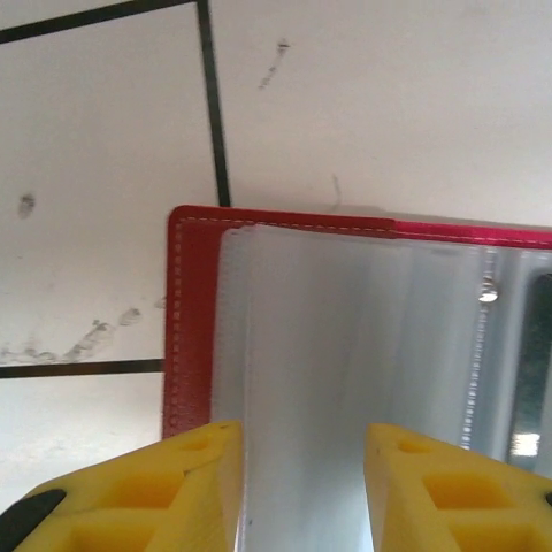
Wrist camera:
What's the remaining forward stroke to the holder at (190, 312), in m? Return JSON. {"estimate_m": 0.038}
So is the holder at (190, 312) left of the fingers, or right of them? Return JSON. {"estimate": "left"}
